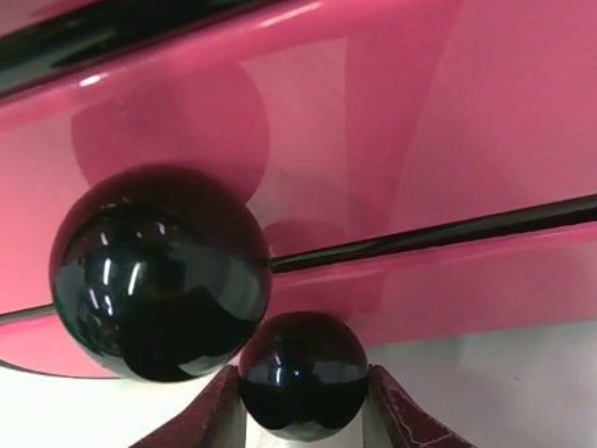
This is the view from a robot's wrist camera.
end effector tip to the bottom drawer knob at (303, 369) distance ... 2.9 cm
